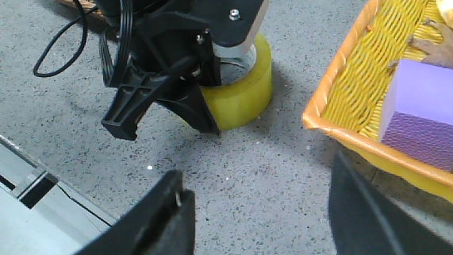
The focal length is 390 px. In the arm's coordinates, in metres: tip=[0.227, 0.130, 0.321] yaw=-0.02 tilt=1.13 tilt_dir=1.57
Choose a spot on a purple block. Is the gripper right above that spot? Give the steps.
Purple block: at (432, 113)
Where the gripper would land: below the image
Gap right in the image: about 0.121 m
Gap up in the image: about 0.128 m
Image right, in the arm's axes = (cos(yaw), sin(yaw)) = (cos(-0.02), sin(-0.02)) = (1.000, -0.020)
Image up, in the arm's axes = (-sin(yaw), cos(yaw)) = (0.020, 1.000)
Move = gap right * image right + gap up * image up = 0.121 * (1.000, -0.020) + 0.128 * (0.020, 1.000) = (0.124, 0.126) m
Goal = tip + move = (0.227, 0.130) + (0.124, 0.126) = (0.351, 0.256) m
Length of the move = sqrt(0.124^2 + 0.126^2) = 0.177 m
Lined up (within 0.02 m)? 0.177 >= 0.02, so no
